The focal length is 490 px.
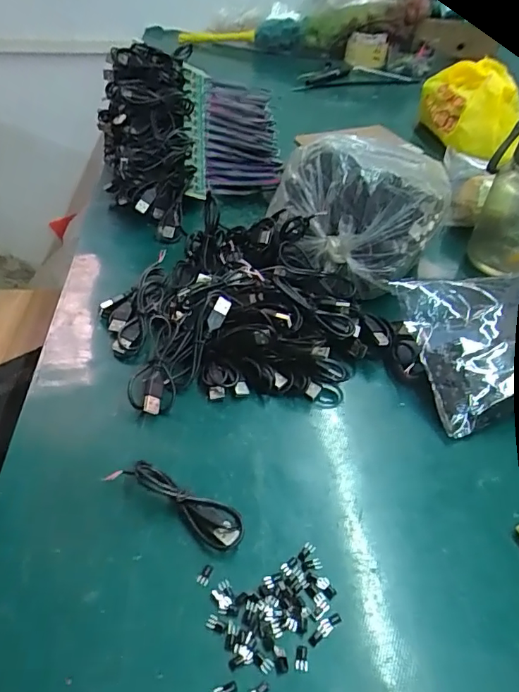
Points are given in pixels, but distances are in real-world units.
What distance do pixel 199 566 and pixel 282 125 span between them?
1.04 metres

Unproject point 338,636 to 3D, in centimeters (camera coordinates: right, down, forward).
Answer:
(4.5, 16.7, 28.3)

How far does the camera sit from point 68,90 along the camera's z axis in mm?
1011

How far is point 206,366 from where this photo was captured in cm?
41.8

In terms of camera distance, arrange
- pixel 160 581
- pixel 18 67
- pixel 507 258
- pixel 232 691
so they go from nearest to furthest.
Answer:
pixel 232 691, pixel 160 581, pixel 507 258, pixel 18 67

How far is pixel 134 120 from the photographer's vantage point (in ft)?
1.84

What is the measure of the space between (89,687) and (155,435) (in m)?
0.16

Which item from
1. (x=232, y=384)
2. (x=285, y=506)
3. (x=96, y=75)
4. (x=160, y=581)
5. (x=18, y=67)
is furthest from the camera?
(x=18, y=67)

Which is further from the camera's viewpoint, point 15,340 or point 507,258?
point 15,340

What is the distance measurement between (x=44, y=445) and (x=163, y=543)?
117mm

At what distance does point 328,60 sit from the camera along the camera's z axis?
38.22 inches

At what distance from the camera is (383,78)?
0.93 meters

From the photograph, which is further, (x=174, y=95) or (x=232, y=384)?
(x=174, y=95)

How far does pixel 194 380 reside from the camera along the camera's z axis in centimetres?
41.0

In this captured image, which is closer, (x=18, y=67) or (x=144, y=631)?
(x=144, y=631)

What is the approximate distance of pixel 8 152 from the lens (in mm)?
1312

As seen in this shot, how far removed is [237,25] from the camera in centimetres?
102.3

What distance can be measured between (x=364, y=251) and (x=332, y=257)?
0.03m

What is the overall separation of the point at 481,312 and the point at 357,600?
0.25m

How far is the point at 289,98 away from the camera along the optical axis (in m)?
0.99

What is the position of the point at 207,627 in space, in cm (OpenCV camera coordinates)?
(-3.0, 16.1, 28.1)

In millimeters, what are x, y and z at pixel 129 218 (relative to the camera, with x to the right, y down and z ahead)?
(-154, -152, 584)

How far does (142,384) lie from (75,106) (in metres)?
0.90
